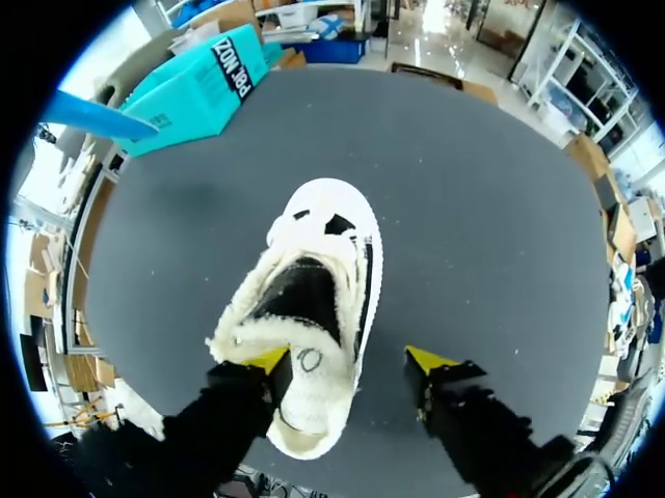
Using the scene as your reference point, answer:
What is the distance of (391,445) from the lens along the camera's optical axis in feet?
0.577

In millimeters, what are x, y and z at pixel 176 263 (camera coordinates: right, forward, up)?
(-231, 230, 4)

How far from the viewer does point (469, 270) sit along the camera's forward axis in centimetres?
21.2

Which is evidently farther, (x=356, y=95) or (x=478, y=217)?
(x=356, y=95)

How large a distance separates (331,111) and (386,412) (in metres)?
0.397

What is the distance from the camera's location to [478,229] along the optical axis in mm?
220

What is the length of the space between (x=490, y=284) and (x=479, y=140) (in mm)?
224

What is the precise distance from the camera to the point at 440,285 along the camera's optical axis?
0.689 ft

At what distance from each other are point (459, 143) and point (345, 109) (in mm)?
177

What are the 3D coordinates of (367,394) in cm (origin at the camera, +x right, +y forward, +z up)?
(2.1, 19.1, -13.0)

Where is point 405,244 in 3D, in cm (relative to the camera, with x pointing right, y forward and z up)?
(6.1, 22.0, 2.2)

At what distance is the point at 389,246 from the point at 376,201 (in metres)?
0.053

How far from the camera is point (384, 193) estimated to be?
23.3cm

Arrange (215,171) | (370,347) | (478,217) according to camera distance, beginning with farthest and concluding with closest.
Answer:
1. (215,171)
2. (478,217)
3. (370,347)

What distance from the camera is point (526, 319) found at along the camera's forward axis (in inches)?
7.72

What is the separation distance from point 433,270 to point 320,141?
0.700ft

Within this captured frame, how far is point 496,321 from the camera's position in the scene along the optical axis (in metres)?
0.199

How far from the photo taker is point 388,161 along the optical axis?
242mm

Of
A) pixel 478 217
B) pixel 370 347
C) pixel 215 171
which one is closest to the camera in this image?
pixel 370 347

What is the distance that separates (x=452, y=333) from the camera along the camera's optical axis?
0.199 meters

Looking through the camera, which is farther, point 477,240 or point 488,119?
point 488,119

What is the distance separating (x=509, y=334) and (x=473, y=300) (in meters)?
0.071

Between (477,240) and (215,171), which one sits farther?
(215,171)
